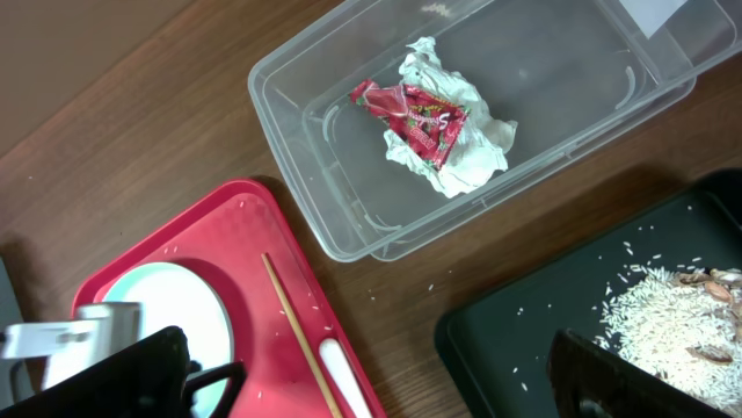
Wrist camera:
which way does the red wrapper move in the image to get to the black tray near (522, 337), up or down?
down
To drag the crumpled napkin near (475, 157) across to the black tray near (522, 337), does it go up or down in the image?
down
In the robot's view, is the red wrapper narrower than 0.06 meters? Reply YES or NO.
YES.
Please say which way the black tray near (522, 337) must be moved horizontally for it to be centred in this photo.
left
